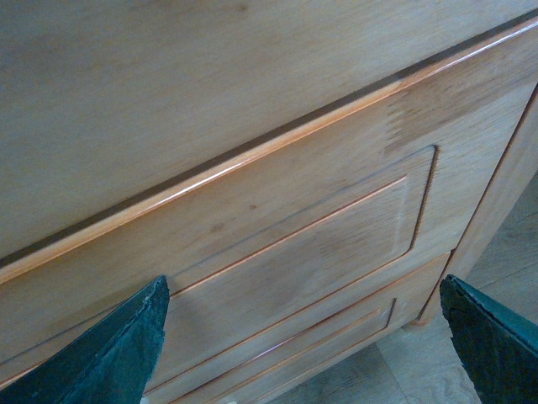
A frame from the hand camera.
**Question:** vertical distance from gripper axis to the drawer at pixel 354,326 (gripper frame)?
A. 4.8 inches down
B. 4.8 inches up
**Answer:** A.

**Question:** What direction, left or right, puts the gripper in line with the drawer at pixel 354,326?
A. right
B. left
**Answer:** A.

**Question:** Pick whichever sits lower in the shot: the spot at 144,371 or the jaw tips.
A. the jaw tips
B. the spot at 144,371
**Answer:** B.

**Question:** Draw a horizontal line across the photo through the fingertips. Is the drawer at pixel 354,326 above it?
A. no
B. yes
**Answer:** A.

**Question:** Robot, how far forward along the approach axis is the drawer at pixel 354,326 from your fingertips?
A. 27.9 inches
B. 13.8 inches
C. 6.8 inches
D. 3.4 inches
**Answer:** D.

